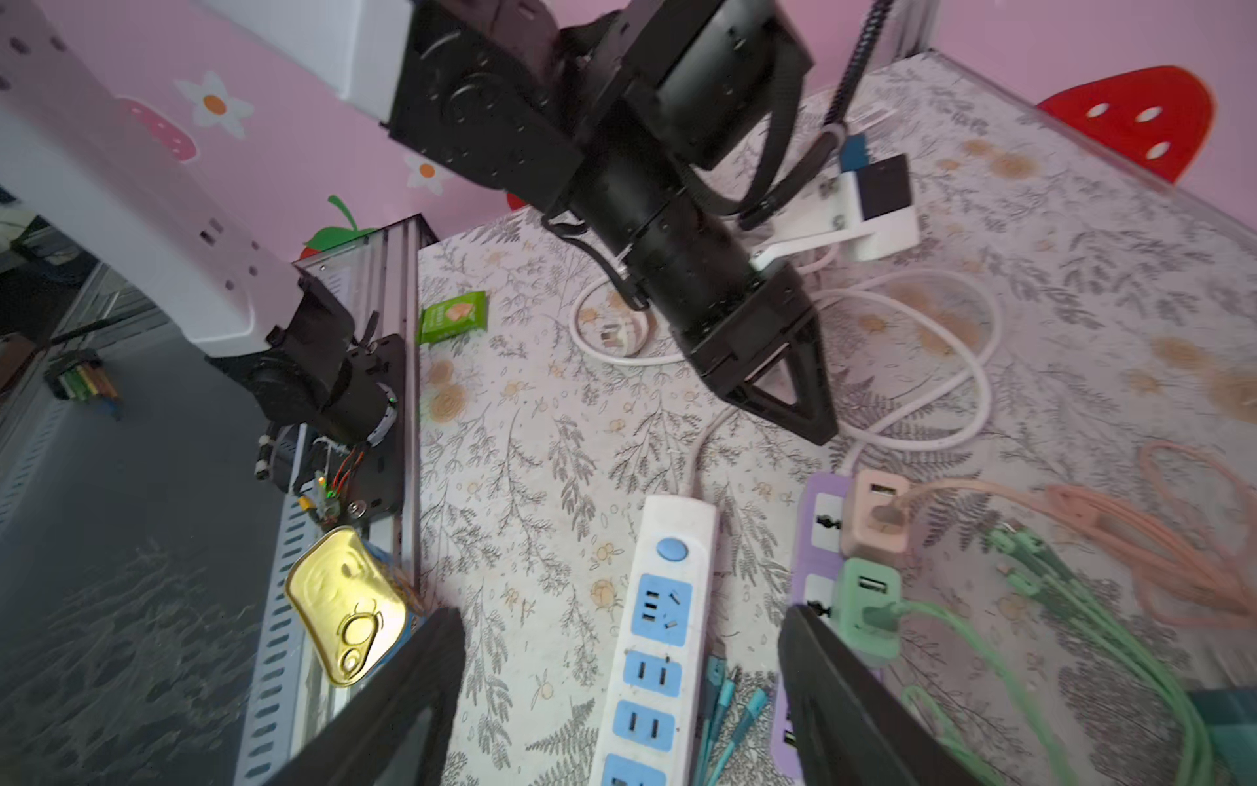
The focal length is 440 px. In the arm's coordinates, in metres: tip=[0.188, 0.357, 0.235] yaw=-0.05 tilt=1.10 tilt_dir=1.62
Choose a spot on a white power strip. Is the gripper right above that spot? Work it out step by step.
White power strip: pixel (663, 613)
Where the gripper would land: (678, 687)
Offset right in the image ≈ -0.007 m
Offset up in the image ≈ 0.037 m
Image right, in the arm's axes = (cos(yaw), sin(yaw)) = (cos(-0.05), sin(-0.05)) = (0.999, -0.050)
Image up, in the arm's axes = (-sin(yaw), cos(yaw)) = (0.050, 0.999)
Move = offset right × image right + offset up × image up = -0.007 × (0.999, -0.050) + 0.037 × (0.050, 0.999) = (-0.005, 0.037) m
Target = tip + move = (0.188, 0.357) + (-0.005, 0.037) = (0.183, 0.394) m
Distance to move = √((-0.005)² + 0.037²) = 0.037 m
Lined up (within 0.02 m)? 0.037 ≥ 0.02, so no
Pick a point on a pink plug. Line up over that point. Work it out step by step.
Pink plug: pixel (874, 518)
Where the gripper would land: (678, 687)
Offset right in the image ≈ 0.112 m
Offset up in the image ≈ 0.067 m
Image right, in the arm's axes = (cos(yaw), sin(yaw)) = (cos(-0.05), sin(-0.05)) = (0.999, -0.050)
Image up, in the arm's axes = (-sin(yaw), cos(yaw)) = (0.050, 0.999)
Move = offset right × image right + offset up × image up = 0.112 × (0.999, -0.050) + 0.067 × (0.050, 0.999) = (0.115, 0.061) m
Target = tip + move = (0.188, 0.357) + (0.115, 0.061) = (0.303, 0.418) m
Distance to move = √(0.115² + 0.061²) = 0.130 m
Lined up to begin with (within 0.02 m)? 0.130 ≥ 0.02, so no
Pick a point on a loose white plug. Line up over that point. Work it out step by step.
Loose white plug: pixel (616, 336)
Where the gripper would land: (678, 687)
Offset right in the image ≈ -0.039 m
Offset up in the image ≈ 0.266 m
Image right, in the arm's axes = (cos(yaw), sin(yaw)) = (cos(-0.05), sin(-0.05)) = (0.999, -0.050)
Image up, in the arm's axes = (-sin(yaw), cos(yaw)) = (0.050, 0.999)
Move = offset right × image right + offset up × image up = -0.039 × (0.999, -0.050) + 0.266 × (0.050, 0.999) = (-0.026, 0.268) m
Target = tip + move = (0.188, 0.357) + (-0.026, 0.268) = (0.162, 0.625) m
Distance to move = √((-0.026)² + 0.268²) = 0.269 m
Lined up to begin with (within 0.02 m)? 0.269 ≥ 0.02, so no
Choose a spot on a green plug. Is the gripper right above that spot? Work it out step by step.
Green plug: pixel (868, 606)
Where the gripper would land: (678, 687)
Offset right in the image ≈ 0.098 m
Offset up in the image ≈ 0.028 m
Image right, in the arm's axes = (cos(yaw), sin(yaw)) = (cos(-0.05), sin(-0.05)) = (0.999, -0.050)
Image up, in the arm's axes = (-sin(yaw), cos(yaw)) = (0.050, 0.999)
Move = offset right × image right + offset up × image up = 0.098 × (0.999, -0.050) + 0.028 × (0.050, 0.999) = (0.099, 0.023) m
Target = tip + move = (0.188, 0.357) + (0.099, 0.023) = (0.287, 0.380) m
Distance to move = √(0.099² + 0.023²) = 0.102 m
Lined up (within 0.02 m)? 0.102 ≥ 0.02, so no
